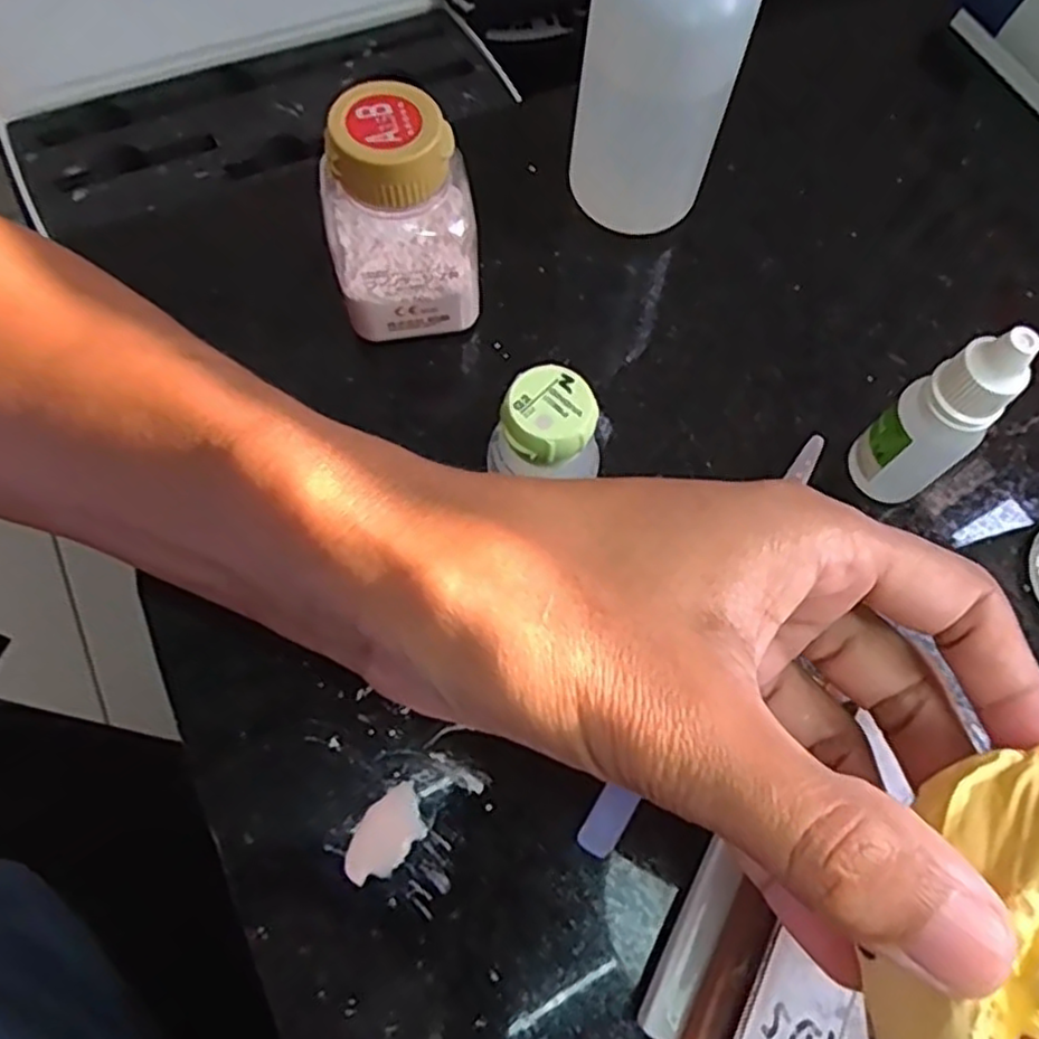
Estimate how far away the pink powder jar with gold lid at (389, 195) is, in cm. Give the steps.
Edges: (379, 80), (416, 338)
Physical size ≈ 7.7 cm
Apparent size = √((416 - 379)² + (338 - 80)²) = 261 px
Focal length ≈ 770 px
Distance = focal length · physical size / apparent size = 770 · 7.7 / 261 = 22.7 cm
